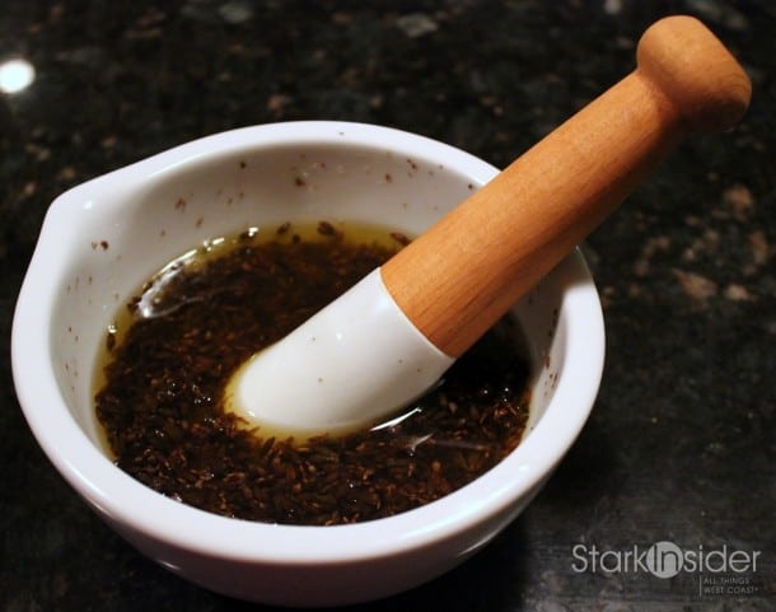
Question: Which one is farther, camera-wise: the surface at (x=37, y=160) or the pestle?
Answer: That would be the surface at (x=37, y=160).

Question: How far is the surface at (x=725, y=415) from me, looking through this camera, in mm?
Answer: The depth is 362 mm.

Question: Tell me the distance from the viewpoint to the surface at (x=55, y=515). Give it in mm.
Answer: It's roughly 339 mm from the lens.

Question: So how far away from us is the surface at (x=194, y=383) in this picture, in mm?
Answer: 329 mm or so.

